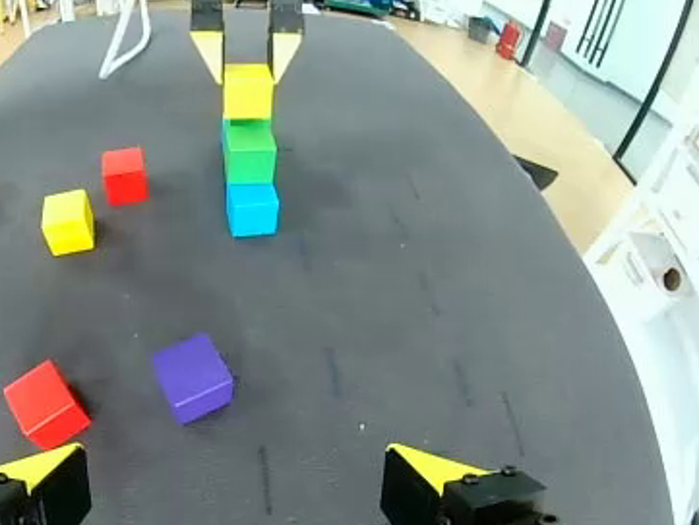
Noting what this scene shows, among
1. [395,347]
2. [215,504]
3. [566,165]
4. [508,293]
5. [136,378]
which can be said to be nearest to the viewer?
[215,504]

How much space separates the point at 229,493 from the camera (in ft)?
0.546

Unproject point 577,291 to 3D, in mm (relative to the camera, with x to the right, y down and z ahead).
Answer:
(216, 20, 339)

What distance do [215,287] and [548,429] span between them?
0.240 meters

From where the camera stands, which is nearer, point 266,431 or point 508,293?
point 266,431

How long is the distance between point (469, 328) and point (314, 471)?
0.475 ft

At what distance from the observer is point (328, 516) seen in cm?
17.2

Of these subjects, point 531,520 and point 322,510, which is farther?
point 322,510

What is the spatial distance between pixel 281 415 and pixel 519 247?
26.1 cm

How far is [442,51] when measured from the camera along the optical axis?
333.7cm

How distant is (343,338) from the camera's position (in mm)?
242

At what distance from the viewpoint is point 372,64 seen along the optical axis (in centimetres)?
55.7

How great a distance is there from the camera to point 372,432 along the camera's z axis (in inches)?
8.17

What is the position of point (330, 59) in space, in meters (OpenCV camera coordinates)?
(-0.013, -0.289, 0.534)

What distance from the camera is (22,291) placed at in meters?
0.199

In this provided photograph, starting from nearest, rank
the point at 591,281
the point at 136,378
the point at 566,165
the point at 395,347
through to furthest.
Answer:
the point at 136,378, the point at 395,347, the point at 591,281, the point at 566,165

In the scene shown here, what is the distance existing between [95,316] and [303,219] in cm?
15.9

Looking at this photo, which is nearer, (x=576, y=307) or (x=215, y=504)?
(x=215, y=504)

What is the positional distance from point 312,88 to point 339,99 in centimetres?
3.7

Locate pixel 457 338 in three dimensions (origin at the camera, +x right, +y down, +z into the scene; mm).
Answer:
(74, 48, 265)

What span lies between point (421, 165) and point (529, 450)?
27.0 centimetres

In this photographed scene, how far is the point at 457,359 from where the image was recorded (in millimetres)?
254

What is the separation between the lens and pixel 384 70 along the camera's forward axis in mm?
551
